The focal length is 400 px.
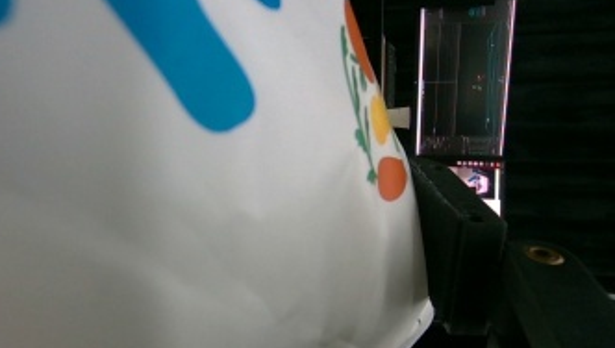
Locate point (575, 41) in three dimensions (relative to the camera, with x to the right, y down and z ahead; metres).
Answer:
(0.905, -0.449, 1.363)

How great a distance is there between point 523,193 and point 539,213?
4.20 inches

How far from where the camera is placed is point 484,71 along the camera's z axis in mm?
1276

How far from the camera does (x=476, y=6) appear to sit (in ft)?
3.966

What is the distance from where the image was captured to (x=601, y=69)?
1.377m

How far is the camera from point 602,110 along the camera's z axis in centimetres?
141.8

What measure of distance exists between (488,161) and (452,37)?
433 mm

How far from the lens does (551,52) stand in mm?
1387

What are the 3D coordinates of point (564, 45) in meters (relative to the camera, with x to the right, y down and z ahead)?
(0.873, -0.439, 1.373)

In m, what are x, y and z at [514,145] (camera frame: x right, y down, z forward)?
(0.773, -0.108, 1.522)

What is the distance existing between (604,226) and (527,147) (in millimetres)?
427

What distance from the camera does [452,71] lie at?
4.244 ft

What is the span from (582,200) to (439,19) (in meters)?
0.902

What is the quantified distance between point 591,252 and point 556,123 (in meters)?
0.543

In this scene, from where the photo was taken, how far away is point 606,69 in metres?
1.374

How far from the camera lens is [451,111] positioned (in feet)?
4.410

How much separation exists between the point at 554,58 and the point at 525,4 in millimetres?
214

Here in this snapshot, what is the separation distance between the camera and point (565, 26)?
4.436ft
